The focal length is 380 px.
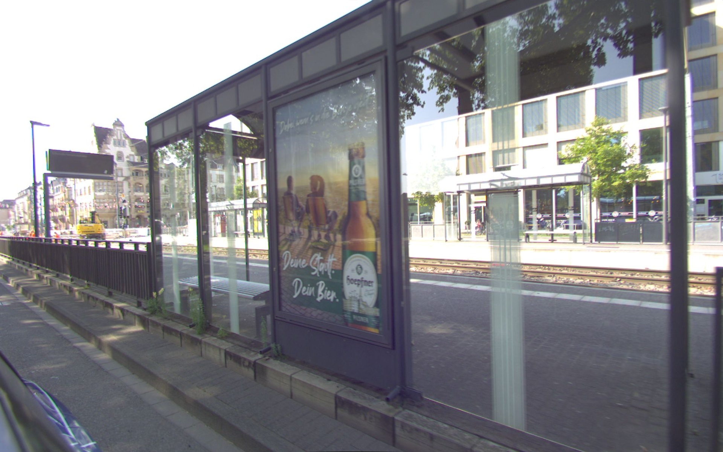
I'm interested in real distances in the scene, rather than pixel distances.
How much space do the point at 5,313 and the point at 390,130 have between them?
8.47m

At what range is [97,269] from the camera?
681cm

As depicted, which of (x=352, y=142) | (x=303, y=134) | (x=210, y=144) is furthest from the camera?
(x=210, y=144)

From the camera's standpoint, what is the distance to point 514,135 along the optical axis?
1923mm

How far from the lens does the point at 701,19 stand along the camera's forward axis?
4.65ft

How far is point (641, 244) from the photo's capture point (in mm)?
12668

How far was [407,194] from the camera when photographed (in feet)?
7.41

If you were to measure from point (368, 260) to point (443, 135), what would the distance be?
13.0m

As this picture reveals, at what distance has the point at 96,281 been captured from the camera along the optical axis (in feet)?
22.6

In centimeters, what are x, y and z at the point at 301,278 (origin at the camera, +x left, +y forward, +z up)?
(105, 725, -101)

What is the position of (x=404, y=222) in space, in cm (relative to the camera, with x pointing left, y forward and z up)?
(-30, 230, 1)

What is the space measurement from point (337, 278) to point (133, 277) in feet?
10.8

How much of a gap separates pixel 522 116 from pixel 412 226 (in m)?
0.82

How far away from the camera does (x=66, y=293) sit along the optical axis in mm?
7954

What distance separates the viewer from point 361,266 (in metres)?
12.9

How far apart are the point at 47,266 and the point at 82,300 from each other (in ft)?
14.0

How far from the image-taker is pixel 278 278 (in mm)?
7476

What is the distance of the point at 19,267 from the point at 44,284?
4.66 m

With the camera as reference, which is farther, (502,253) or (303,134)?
(303,134)

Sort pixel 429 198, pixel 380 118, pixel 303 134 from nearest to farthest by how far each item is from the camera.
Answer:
pixel 429 198, pixel 380 118, pixel 303 134

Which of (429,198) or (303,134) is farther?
(303,134)

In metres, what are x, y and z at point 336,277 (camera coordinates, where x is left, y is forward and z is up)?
(0.37, 7.14, -0.97)

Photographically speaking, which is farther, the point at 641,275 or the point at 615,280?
the point at 641,275
